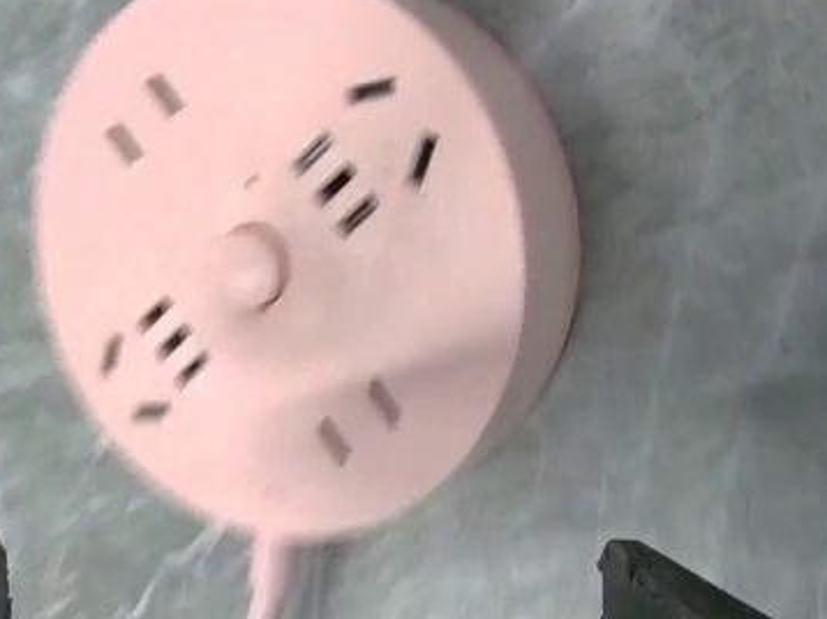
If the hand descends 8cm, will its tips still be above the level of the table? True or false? False.
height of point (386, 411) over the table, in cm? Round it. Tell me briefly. It's 3cm up.
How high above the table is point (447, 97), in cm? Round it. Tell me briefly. It's 3cm up.
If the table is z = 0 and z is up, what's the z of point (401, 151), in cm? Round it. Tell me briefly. Its height is 3cm.
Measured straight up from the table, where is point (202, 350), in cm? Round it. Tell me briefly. Its height is 3cm.
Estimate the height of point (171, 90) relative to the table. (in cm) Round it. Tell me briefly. Its height is 3cm.
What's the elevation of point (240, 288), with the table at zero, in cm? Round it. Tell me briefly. Its height is 3cm.
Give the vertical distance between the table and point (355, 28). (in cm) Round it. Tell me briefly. It's 3cm up.
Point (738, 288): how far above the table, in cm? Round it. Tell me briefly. Its height is 0cm.
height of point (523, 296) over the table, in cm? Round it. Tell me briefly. It's 3cm up.
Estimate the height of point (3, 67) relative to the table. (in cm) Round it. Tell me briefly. It's 0cm up.
